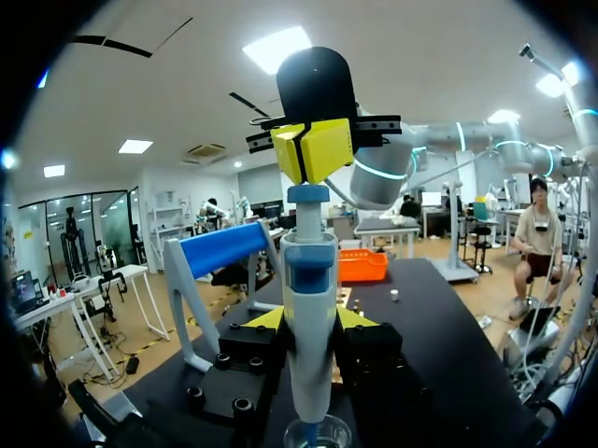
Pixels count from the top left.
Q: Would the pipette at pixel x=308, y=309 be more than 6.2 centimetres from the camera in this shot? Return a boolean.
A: true
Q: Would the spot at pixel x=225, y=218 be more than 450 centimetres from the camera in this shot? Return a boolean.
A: false
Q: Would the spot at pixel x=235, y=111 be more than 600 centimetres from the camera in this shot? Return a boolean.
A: false
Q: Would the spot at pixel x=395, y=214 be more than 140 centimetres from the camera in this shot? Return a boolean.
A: true
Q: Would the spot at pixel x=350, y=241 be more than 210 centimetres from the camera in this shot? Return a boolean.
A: true
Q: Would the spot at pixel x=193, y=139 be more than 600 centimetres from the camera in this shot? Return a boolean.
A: false
